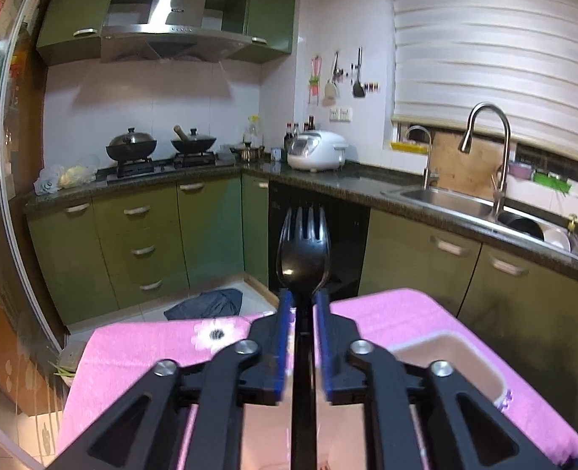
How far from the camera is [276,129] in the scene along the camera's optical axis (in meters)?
1.899

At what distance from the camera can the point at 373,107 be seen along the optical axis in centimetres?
134.7

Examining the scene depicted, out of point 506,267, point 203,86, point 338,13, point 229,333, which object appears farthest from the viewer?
point 203,86

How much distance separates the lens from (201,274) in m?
1.565

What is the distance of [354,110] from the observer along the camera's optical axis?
4.750ft

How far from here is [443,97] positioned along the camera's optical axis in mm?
1058

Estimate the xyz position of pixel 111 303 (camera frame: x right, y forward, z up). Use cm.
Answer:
(-101.9, 119.7, -39.1)

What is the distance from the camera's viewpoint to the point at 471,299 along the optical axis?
62.3 cm

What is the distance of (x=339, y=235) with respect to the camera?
3.329 ft

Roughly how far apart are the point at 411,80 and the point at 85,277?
82.47 inches

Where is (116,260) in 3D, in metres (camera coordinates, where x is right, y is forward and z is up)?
(-0.926, 1.164, -0.137)

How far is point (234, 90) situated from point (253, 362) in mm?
2182

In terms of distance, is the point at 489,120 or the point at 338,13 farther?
the point at 338,13

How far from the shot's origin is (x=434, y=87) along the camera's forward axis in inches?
42.45

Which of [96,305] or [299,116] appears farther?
[299,116]

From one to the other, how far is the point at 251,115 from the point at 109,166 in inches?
47.71

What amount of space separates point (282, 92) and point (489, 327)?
1.943 m

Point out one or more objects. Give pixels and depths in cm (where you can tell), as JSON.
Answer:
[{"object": "white holder", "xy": [470, 351]}, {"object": "black fork", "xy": [303, 252], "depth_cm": 13.5}]
